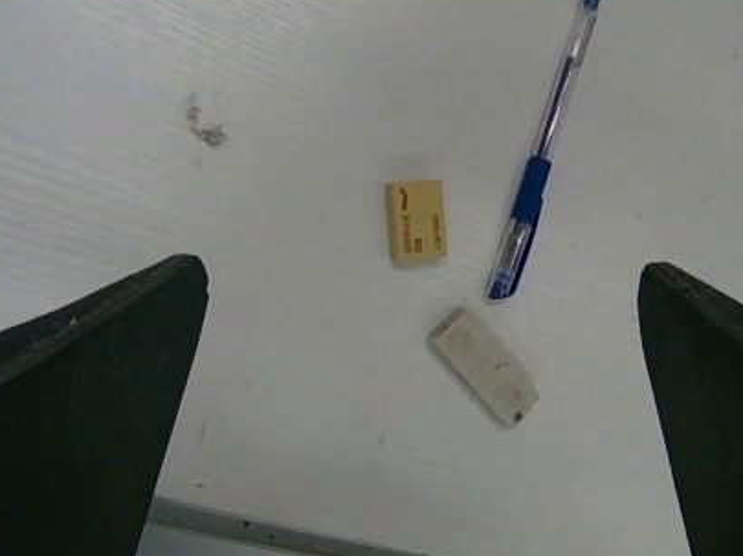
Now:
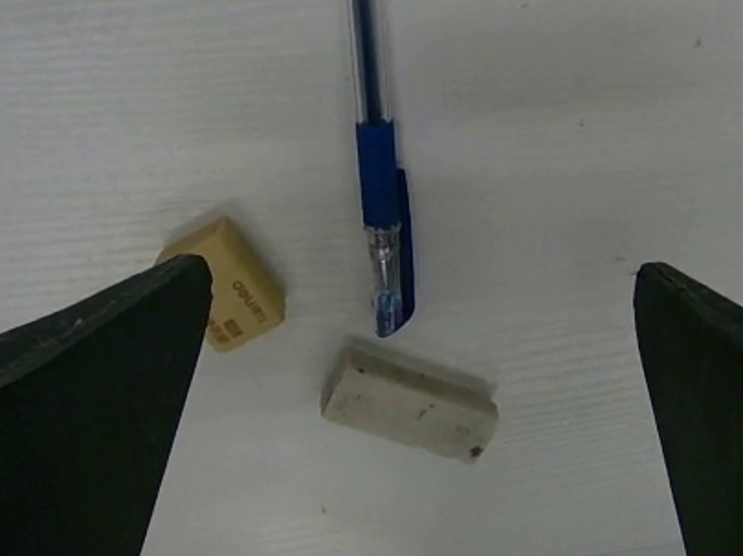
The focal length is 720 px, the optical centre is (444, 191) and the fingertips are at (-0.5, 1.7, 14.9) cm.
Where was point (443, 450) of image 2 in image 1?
[497, 406]
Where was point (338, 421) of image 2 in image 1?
[439, 351]
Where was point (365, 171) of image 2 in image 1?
[527, 184]
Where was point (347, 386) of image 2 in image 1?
[462, 323]
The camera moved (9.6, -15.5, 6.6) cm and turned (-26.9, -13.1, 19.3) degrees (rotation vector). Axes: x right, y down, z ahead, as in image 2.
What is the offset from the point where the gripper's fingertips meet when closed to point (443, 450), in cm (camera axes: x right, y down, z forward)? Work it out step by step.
Same point in image 1: (497, 406)
Lens distortion: small
Corrected for the turn = (497, 406) rotated by (26.9, 13.1, -19.3) degrees = (679, 8)
Parallax in y = 8 - 450 = -442 px
Pixels from centre = 8 - 191 = -183 px
Depth = (focal length × move down - pixels from centre × move ahead) / parallax = (720 × (-15.5) - (-183) × 6.6) / (-442) = (-11160 - (-1207.8)) / (-442) = -9952.2 / (-442) = 22.5 cm
Right of the camera = (x - centre x) × depth / focal length = (443 - 444) × 22.5 / 720 = 0.0 cm
Down from the camera = (y - centre y) × depth / focal length = (450 - 191) × 22.5 / 720 = 8.1 cm
Offset = (right, down, depth) - fingertips = (0.0, 8.1, 22.5) - (-0.5, 1.7, 14.9) = (0.5, 6.4, 7.6) cm
Between the fingers? no
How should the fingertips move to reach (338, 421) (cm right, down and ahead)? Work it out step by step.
Same point in image 1: (439, 351)
Lens distortion: small
Corrected for the turn = (439, 351) rotated by (26.9, 13.1, -19.3) degrees = (604, -26)
Parallax in y = -26 - 421 = -447 px
Pixels from centre = -26 - 191 = -217 px
Depth = (focal length × move down - pixels from centre × move ahead) / parallax = (720 × (-15.5) - (-217) × 6.6) / (-447) = (-11160 - (-1432.2)) / (-447) = -9727.8 / (-447) = 21.8 cm
Right of the camera = (x - centre x) × depth / focal length = (338 - 444) × 21.8 / 720 = -3.2 cm
Down from the camera = (y - centre y) × depth / focal length = (421 - 191) × 21.8 / 720 = 7.0 cm
Offset = (right, down, depth) - fingertips = (-3.2, 7.0, 21.8) - (-0.5, 1.7, 14.9) = (-2.7, 5.3, 6.9) cm
Between the fingers? no
